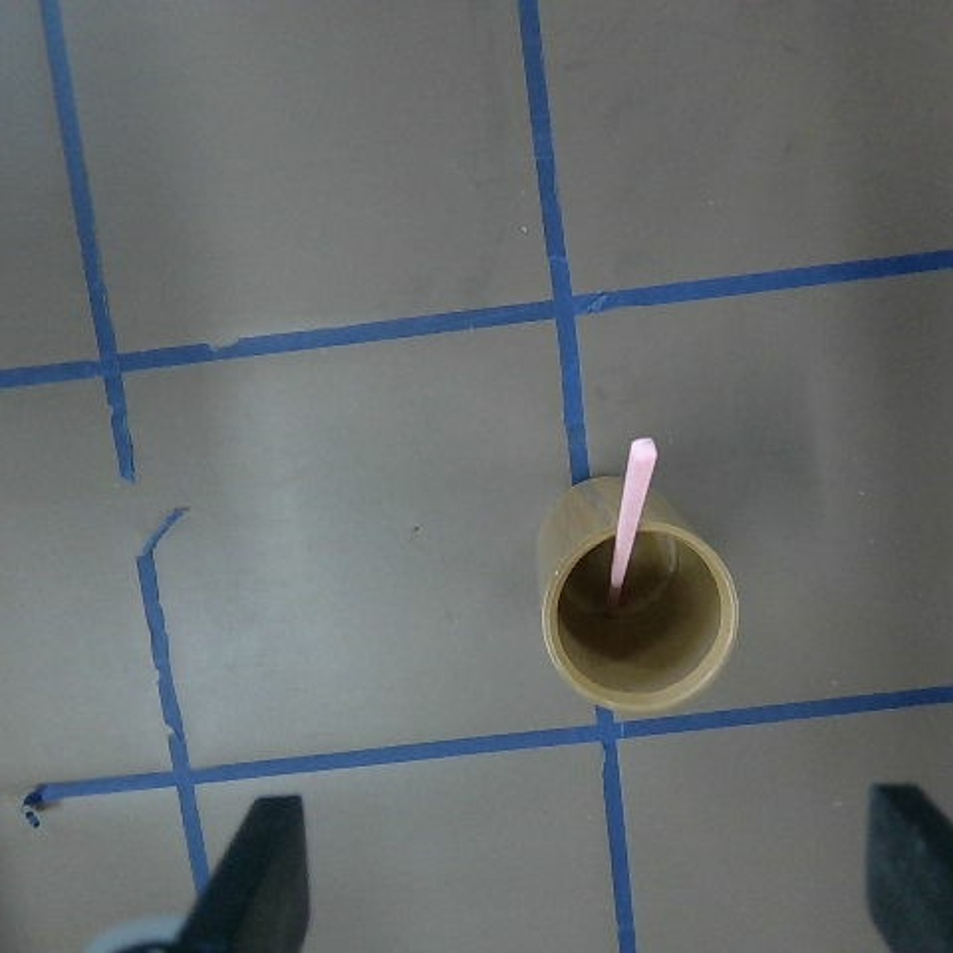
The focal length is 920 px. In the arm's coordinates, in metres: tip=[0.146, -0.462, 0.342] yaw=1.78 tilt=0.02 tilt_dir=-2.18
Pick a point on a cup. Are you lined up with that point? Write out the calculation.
Cup: pixel (642, 656)
Going straight down, the gripper lands at: (550, 558)
Offset right in the picture ≈ 0.043 m
Offset up in the picture ≈ -0.054 m
Picture right, in the arm's axes = (cos(yaw), sin(yaw)) = (cos(1.78), sin(1.78)) = (-0.208, 0.978)
Picture up, in the arm's axes = (-sin(yaw), cos(yaw)) = (-0.978, -0.208)
Move = offset right · picture right + offset up · picture up = 0.043 · (-0.208, 0.978) + (-0.054) · (-0.978, -0.208) = (0.044, 0.053) m
New position = tip + move = (0.146, -0.462) + (0.044, 0.053) = (0.190, -0.409) m
Distance to move = √(0.044² + 0.053²) = 0.069 m
Lined up (within 0.02 m)? 0.069 ≥ 0.02, so no
